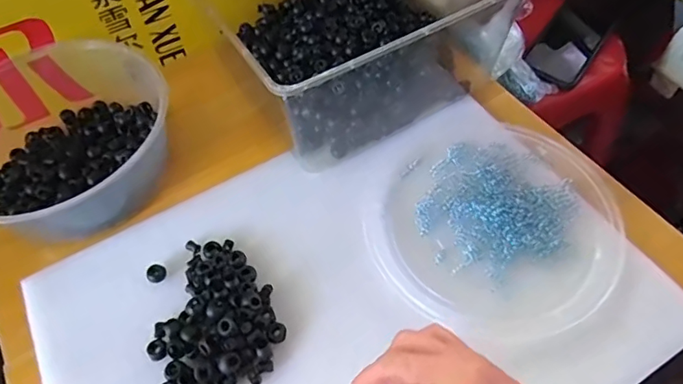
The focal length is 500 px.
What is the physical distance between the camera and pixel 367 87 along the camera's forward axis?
0.58 meters

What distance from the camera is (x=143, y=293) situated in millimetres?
483

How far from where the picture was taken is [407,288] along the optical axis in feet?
1.51

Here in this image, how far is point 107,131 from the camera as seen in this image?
59.4 cm

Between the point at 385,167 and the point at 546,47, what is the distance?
19.96 inches

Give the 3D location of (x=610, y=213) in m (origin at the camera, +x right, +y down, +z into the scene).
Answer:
(0.268, 0.021, 0.494)

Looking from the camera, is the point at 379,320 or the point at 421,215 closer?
the point at 379,320

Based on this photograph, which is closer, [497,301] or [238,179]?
[497,301]

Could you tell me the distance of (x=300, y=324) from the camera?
0.46 meters

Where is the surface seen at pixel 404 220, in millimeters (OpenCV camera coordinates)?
(64, 29, 509)

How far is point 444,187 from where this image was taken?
0.53 metres

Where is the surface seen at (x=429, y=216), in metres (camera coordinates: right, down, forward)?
(0.091, 0.026, 0.508)

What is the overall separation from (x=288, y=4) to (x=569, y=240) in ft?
1.55

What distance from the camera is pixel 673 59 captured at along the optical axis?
2.551 feet

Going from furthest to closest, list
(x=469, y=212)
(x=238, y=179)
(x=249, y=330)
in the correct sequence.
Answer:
(x=238, y=179) → (x=469, y=212) → (x=249, y=330)

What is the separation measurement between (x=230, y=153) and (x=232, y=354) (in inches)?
10.36

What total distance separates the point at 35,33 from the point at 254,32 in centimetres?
25.9

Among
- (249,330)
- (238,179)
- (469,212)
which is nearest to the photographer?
(249,330)

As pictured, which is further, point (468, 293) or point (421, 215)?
point (421, 215)

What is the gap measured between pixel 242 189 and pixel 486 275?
276 millimetres

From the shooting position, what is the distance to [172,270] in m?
0.50

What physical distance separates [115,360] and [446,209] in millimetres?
344

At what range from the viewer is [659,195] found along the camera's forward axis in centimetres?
109.4
